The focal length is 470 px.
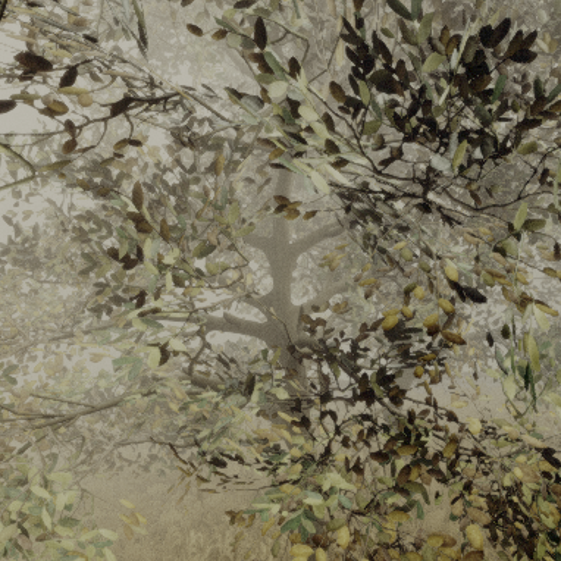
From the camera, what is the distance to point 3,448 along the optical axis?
5684 millimetres

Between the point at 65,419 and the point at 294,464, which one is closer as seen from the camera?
the point at 294,464

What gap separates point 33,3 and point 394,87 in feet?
4.71

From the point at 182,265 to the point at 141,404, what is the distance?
172 inches

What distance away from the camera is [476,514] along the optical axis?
3.58 m

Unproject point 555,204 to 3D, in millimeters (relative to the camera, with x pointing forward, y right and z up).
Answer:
(1987, 1282, 350)

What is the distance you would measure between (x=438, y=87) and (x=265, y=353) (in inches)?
115

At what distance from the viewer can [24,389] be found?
6.14 m

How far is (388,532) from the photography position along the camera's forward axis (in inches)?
141

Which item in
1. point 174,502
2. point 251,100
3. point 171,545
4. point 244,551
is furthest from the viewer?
point 174,502

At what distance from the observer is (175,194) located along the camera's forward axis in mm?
4724

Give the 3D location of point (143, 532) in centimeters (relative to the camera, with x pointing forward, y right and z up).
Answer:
(441, -104, -197)

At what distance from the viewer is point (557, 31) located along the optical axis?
406 cm

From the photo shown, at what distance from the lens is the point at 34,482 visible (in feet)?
14.8

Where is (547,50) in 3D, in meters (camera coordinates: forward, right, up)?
(2.39, 1.57, 1.35)

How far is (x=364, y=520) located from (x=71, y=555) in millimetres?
2039

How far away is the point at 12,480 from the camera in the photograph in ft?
19.2

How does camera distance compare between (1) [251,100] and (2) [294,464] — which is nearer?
(1) [251,100]

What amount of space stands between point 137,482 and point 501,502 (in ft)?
34.7

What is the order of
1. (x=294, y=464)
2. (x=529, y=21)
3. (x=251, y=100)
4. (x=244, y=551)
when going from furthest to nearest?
1. (x=244, y=551)
2. (x=529, y=21)
3. (x=294, y=464)
4. (x=251, y=100)

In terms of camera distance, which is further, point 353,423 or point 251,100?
point 353,423

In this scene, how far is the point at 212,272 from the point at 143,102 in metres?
2.20

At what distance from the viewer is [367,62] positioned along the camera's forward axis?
2.03 metres
